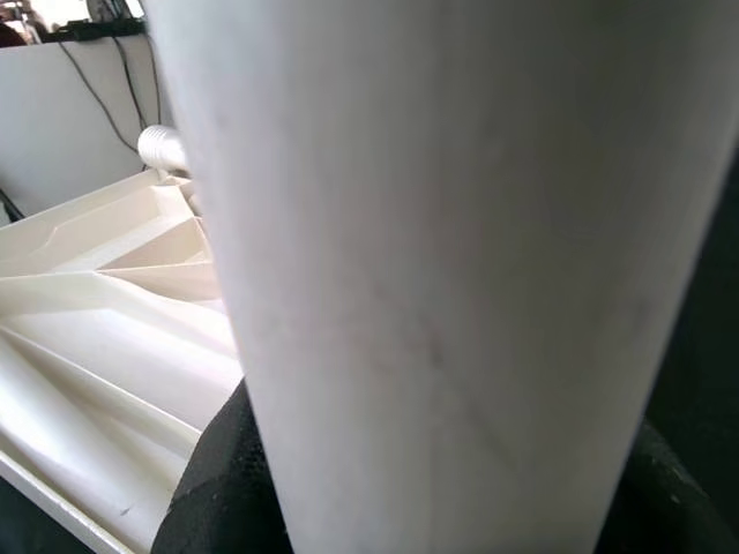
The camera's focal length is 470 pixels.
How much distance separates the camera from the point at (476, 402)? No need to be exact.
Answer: Approximately 2 in.
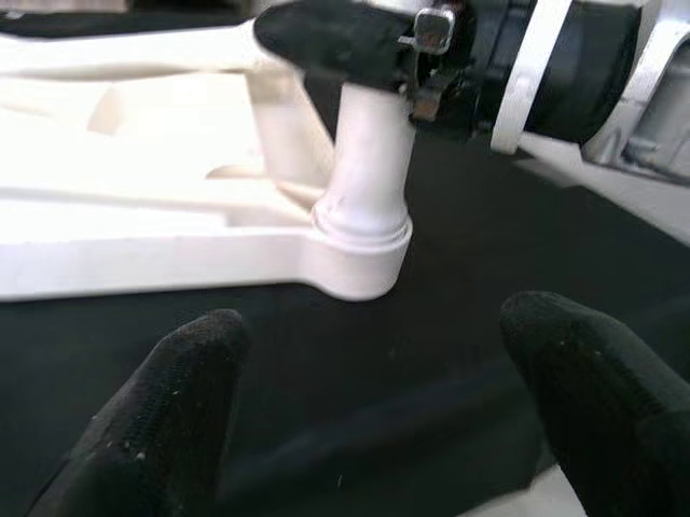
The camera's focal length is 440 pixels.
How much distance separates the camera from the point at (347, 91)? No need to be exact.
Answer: Approximately 8 in.
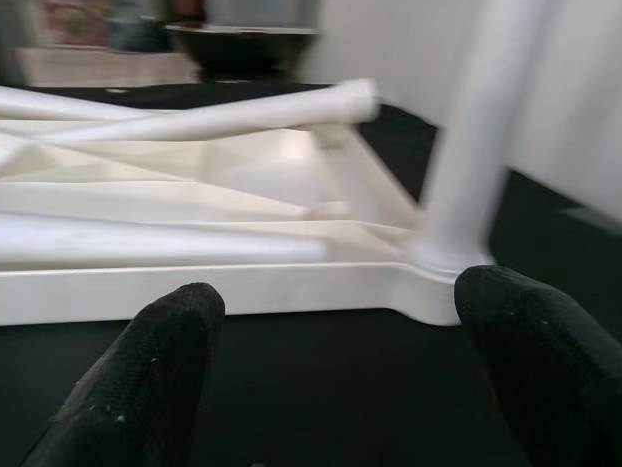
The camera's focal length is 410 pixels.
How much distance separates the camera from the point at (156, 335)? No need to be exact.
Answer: Approximately 3 in.
